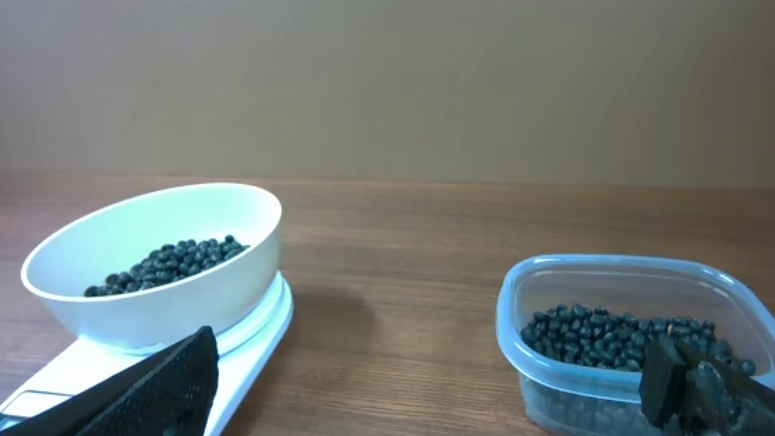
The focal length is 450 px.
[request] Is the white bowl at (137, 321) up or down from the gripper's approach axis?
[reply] down
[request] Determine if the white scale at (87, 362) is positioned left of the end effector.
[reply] Yes
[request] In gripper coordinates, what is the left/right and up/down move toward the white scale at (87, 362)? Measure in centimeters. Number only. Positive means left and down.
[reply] [25.3, 17.4]
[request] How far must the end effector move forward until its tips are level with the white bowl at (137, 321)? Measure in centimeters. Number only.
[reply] 14.2
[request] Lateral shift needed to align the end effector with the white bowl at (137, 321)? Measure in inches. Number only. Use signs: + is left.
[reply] 7.2
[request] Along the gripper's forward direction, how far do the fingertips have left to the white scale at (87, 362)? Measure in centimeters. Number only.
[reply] 16.8
